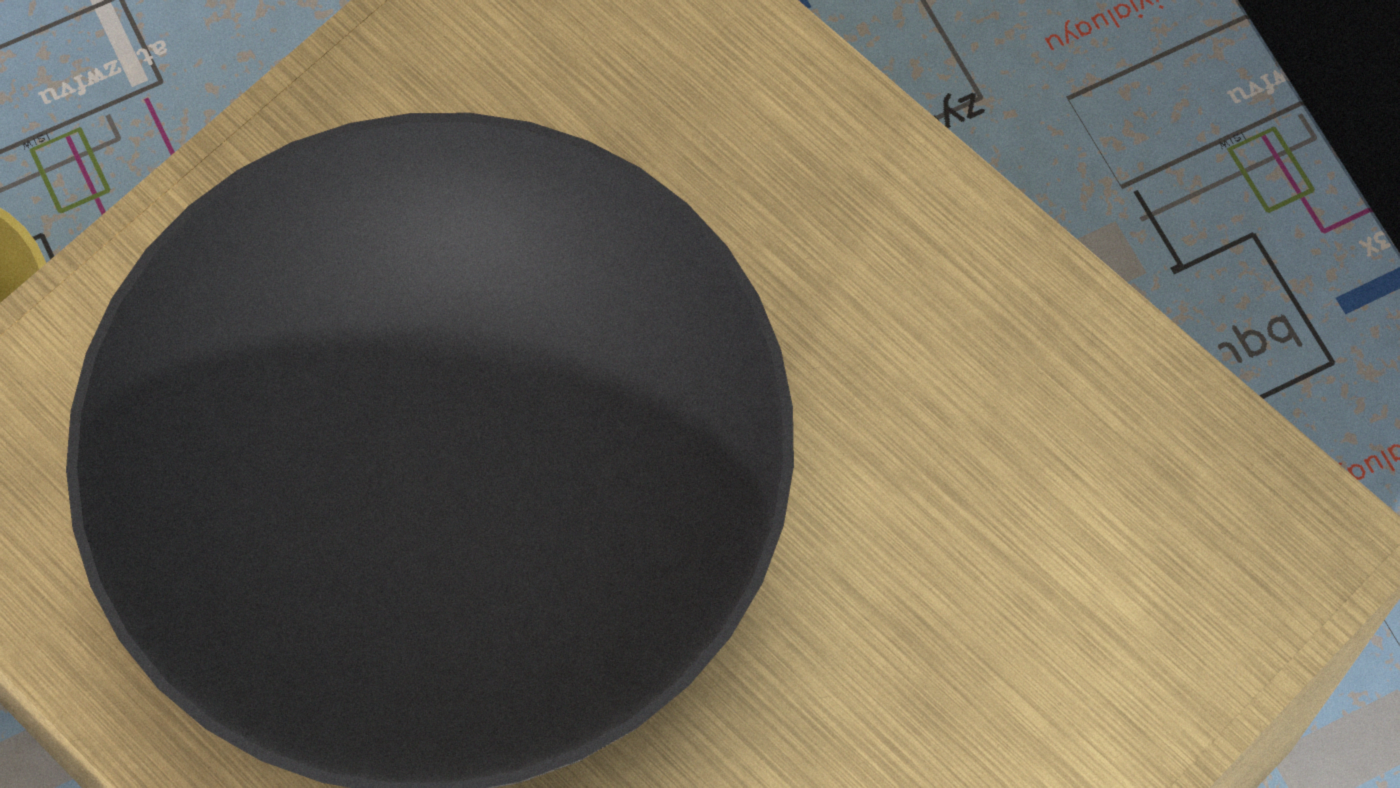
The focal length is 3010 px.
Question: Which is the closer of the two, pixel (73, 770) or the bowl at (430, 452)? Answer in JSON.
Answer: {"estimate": "bowl at (430, 452)"}

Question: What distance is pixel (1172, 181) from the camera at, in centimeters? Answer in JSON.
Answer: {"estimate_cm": 117.3}

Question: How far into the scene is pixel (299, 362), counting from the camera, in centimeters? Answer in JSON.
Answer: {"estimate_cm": 88.1}

